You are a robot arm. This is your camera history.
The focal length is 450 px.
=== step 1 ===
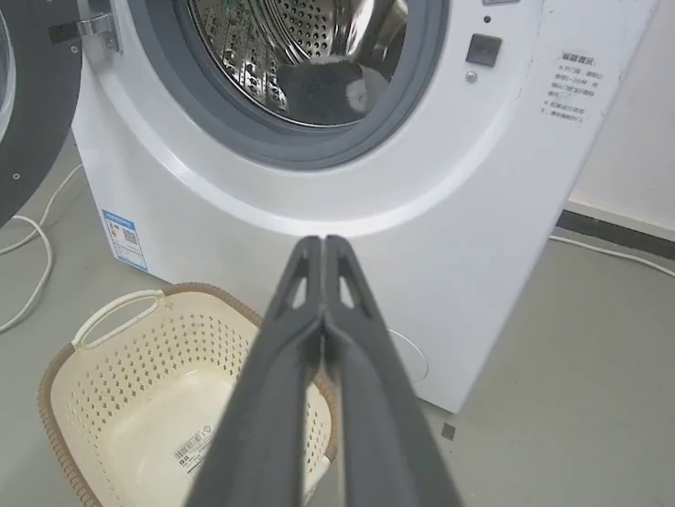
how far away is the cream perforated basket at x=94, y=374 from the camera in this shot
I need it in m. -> roughly 0.53 m
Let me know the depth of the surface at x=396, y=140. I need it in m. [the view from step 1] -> roughly 0.42 m
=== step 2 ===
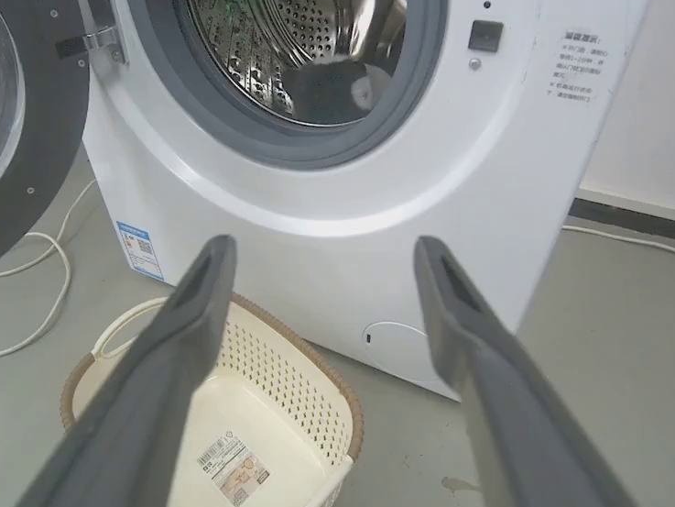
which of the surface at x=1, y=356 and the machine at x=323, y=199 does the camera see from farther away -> the surface at x=1, y=356
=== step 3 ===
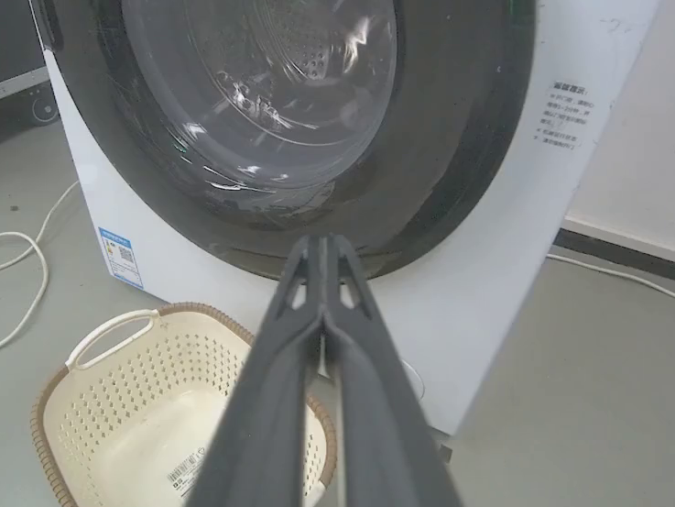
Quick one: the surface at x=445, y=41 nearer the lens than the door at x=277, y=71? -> yes
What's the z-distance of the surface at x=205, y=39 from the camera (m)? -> roughly 0.46 m
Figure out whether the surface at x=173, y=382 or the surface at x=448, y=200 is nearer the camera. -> the surface at x=448, y=200
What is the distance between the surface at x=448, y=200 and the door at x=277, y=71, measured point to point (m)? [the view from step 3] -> roughly 0.23 m
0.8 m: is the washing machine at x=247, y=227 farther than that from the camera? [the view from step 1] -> no
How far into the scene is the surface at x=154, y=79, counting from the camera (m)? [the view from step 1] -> roughly 0.51 m
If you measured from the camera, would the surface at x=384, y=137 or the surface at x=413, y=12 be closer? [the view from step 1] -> the surface at x=413, y=12
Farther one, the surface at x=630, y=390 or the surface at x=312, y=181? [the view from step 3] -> the surface at x=630, y=390
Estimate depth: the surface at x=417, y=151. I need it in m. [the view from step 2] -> roughly 0.43 m
